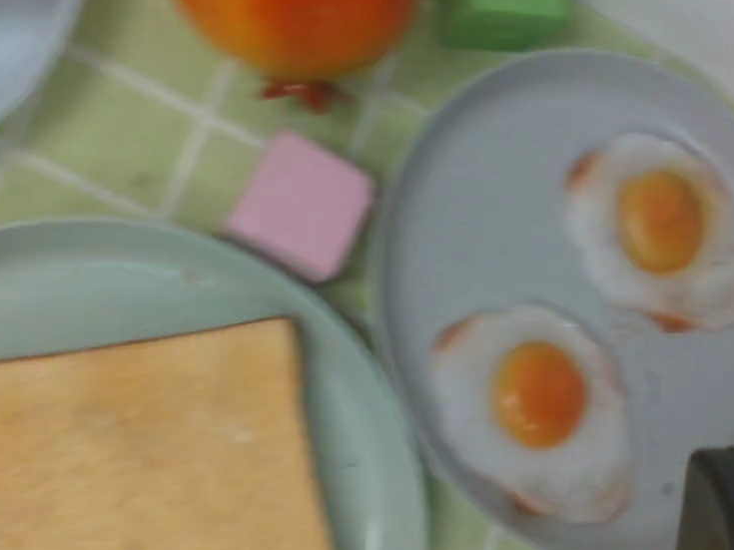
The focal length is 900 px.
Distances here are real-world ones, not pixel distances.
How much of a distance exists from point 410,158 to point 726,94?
14.3cm

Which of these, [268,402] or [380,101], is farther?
[380,101]

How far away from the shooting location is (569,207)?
0.333 meters

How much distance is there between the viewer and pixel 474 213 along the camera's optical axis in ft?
1.057

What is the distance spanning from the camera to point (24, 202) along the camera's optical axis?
11.10 inches

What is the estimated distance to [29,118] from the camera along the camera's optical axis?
28.5 cm

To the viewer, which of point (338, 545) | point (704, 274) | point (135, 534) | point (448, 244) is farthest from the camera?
point (704, 274)

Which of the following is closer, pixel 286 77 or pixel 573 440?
pixel 286 77

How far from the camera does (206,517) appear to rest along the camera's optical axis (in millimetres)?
267

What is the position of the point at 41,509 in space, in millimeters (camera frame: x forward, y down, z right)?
(254, 65, -90)

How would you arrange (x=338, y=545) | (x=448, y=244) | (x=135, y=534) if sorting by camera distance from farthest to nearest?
(x=448, y=244) → (x=338, y=545) → (x=135, y=534)

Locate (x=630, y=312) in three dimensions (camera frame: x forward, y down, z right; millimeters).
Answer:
(336, 14, 99)

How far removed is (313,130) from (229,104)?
0.095 ft

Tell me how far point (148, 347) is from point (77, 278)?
33 millimetres

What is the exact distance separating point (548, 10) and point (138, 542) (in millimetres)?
212

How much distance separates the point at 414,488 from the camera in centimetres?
28.8

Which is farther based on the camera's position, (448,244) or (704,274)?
(704,274)

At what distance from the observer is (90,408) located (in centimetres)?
26.1

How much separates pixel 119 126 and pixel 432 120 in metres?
0.101

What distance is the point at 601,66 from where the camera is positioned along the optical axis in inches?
12.96

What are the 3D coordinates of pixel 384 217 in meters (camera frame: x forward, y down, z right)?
(0.294, -0.019, 0.006)

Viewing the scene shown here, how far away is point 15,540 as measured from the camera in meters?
0.251

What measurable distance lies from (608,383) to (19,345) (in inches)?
7.85
